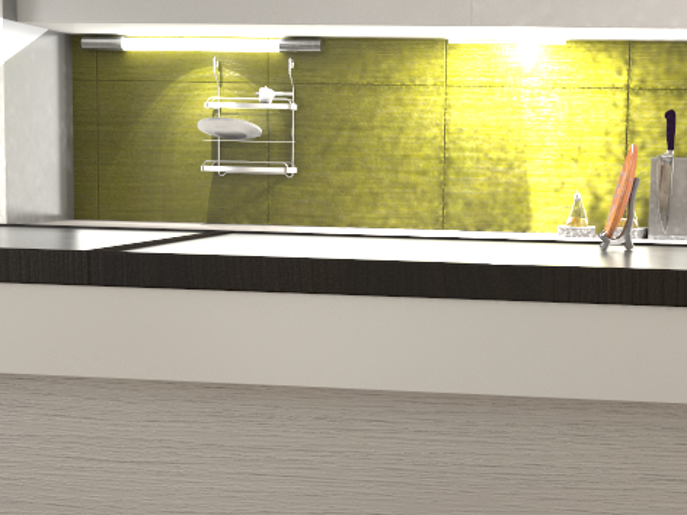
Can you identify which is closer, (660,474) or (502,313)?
(502,313)

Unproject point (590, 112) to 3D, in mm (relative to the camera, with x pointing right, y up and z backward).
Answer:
(696, 410, -3614)

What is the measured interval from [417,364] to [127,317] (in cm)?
45

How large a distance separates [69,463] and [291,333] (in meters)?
0.56

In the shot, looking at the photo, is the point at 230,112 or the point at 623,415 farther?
the point at 230,112

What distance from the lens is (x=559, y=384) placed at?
1.88 m

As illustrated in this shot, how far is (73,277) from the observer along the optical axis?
80.0 inches

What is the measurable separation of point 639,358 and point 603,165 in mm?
1842

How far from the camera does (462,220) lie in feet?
12.2

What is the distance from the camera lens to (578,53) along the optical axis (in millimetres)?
3610

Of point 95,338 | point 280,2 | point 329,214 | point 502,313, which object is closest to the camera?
point 502,313

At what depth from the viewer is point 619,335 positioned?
1.85 metres

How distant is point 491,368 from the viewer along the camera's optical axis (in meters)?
1.90

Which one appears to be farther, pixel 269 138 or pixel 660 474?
pixel 269 138

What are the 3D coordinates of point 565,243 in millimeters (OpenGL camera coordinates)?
(429, 27, -2473)

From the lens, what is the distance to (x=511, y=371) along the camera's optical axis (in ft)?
6.21

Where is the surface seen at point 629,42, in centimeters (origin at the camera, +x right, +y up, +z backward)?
(80, 60, -358)

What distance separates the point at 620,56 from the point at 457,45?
18.2 inches

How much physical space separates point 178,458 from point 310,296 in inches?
18.4

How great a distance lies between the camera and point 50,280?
80.5 inches

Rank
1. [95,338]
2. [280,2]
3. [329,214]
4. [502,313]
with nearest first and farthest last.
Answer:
[502,313], [95,338], [280,2], [329,214]

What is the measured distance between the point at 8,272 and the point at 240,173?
1.84 meters

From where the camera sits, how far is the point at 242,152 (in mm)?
3858
